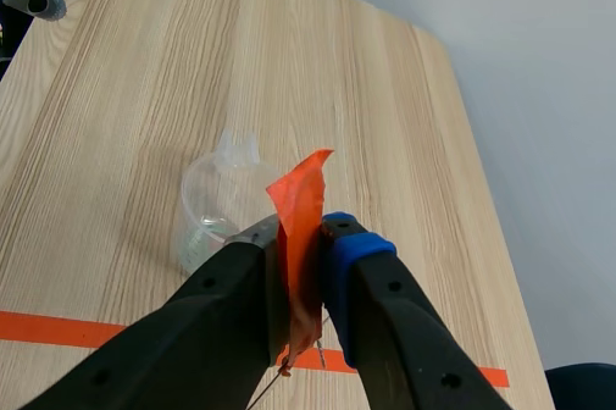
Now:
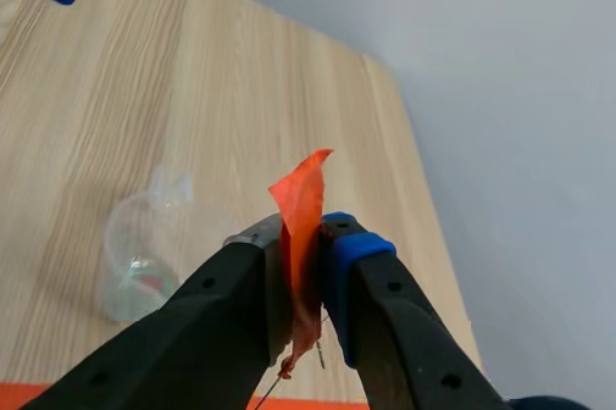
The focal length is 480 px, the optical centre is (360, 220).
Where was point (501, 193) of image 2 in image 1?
[554, 165]
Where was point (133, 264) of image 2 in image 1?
[203, 221]
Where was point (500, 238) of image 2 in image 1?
[551, 211]
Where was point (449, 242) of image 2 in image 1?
[498, 214]
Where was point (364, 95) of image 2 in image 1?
[415, 65]
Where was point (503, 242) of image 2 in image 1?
[554, 215]
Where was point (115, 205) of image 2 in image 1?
[184, 168]
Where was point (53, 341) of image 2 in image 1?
[135, 288]
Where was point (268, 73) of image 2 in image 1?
[322, 44]
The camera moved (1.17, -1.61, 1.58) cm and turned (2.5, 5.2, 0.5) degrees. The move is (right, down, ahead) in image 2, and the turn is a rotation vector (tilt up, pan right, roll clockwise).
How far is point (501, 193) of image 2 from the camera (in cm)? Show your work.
Same point in image 1: (554, 165)
Lens distortion: small
Corrected for the turn = (554, 165) rotated by (-2.5, -5.2, -0.5) degrees = (504, 186)
Parallax in y = 186 - 193 = -7 px, too small to triangulate
Estimated depth ≈ 98.3 cm
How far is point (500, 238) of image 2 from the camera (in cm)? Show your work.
Same point in image 1: (551, 211)
Lens distortion: small
Corrected for the turn = (551, 211) rotated by (-2.5, -5.2, -0.5) degrees = (502, 230)
Parallax in y = 230 - 238 = -8 px, too small to triangulate
Estimated depth ≈ 103.6 cm
